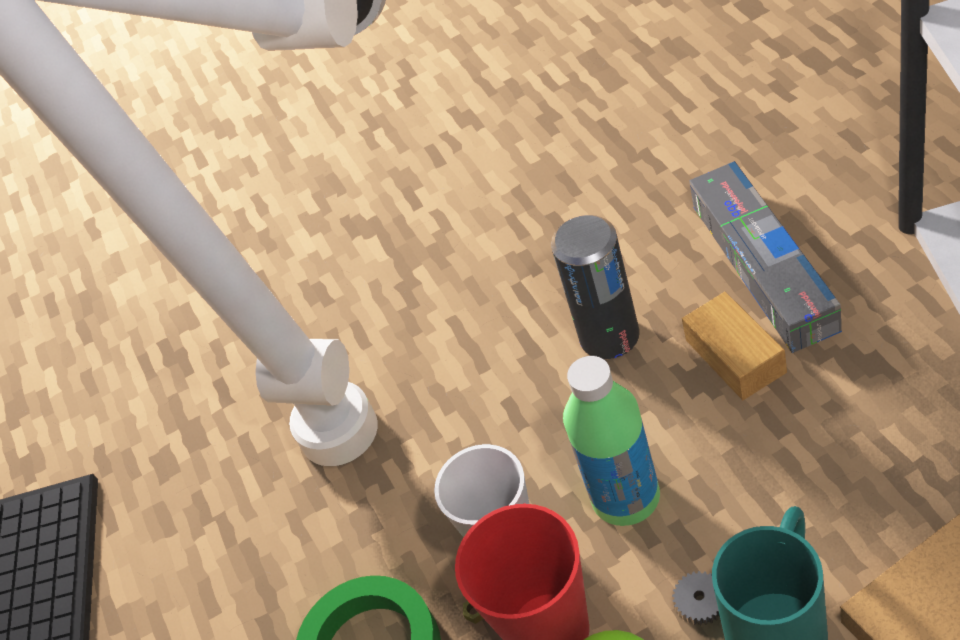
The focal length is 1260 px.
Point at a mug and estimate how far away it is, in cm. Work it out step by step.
Pixel: (771, 583)
Endpoints: (712, 580), (822, 572)
Span in the image = √((822 − 712)² + (580 − 572)²) = 110 px
Physical span ≈ 7.2 cm
Distance from the camera = focal length × physical span / span in the image = 1260 × 7.2 / 110 = 82.5 cm
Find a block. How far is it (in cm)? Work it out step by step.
Pixel: (734, 345)
Endpoints: (699, 307), (770, 382)
Span in the image = √((770 − 699)² + (382 − 307)²) = 103 px
Physical span ≈ 8.6 cm
Distance from the camera = focal length × physical span / span in the image = 1260 × 8.6 / 103 = 105.2 cm
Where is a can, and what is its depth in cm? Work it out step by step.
Pixel: (596, 286)
Endpoints: (565, 295), (627, 279)
Span in the image = √((627 − 565)² + (295 − 279)²) = 64 px
Physical span ≈ 5.2 cm
Distance from the camera = focal length × physical span / span in the image = 1260 × 5.2 / 64 = 102.4 cm
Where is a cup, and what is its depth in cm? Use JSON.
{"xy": [524, 574], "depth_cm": 94.0}
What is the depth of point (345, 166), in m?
1.33
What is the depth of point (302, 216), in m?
1.30
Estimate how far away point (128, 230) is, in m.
1.35
